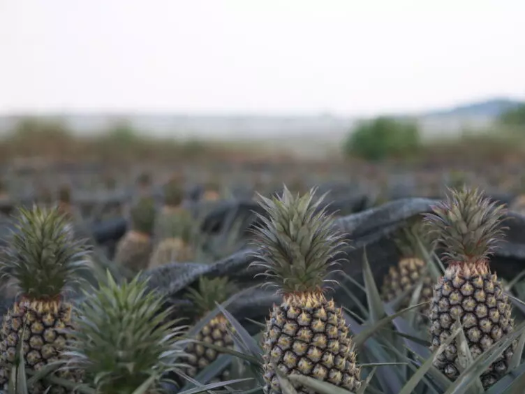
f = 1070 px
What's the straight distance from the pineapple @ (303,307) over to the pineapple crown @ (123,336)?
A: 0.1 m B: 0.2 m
B
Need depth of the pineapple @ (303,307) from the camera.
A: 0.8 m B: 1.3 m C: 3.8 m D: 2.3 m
B
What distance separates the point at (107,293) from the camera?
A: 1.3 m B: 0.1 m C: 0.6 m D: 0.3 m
A
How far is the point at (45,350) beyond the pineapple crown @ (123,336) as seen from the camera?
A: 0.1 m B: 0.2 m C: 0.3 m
B
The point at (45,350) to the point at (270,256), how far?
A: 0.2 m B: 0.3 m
B
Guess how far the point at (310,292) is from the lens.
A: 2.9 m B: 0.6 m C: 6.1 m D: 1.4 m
D
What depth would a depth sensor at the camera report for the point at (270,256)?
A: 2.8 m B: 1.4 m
B
